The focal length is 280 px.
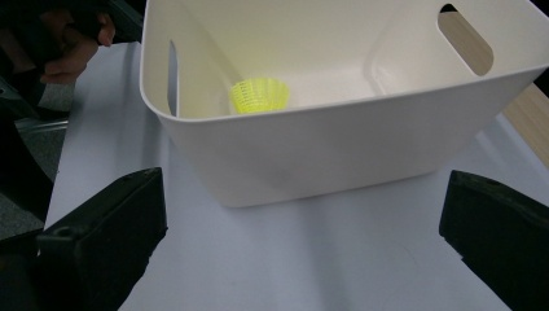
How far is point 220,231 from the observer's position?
0.262m

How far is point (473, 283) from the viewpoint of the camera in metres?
0.234

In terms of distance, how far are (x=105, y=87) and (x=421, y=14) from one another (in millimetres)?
383

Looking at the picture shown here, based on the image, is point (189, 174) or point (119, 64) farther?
point (119, 64)

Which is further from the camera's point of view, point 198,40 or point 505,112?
point 505,112

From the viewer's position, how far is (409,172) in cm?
26.4

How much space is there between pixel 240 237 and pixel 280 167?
0.095 m

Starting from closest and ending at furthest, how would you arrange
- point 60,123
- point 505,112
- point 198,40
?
point 198,40, point 505,112, point 60,123

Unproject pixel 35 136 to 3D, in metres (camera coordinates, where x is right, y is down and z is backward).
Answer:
(-0.981, -0.077, -1.148)

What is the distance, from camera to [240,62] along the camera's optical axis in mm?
334

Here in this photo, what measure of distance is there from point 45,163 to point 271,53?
117.1cm

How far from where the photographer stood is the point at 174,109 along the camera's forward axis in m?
0.341

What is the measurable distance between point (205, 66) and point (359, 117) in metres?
0.207

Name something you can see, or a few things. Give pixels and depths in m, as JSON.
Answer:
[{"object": "shuttlecock", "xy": [259, 95], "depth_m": 0.329}, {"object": "bin", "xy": [337, 149], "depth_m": 0.192}]

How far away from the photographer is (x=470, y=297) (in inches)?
8.97

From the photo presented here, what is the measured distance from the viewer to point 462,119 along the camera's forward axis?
188mm

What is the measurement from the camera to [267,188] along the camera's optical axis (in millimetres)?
233

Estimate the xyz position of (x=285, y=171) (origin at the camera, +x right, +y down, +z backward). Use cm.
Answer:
(0.9, 1.2, -20.9)
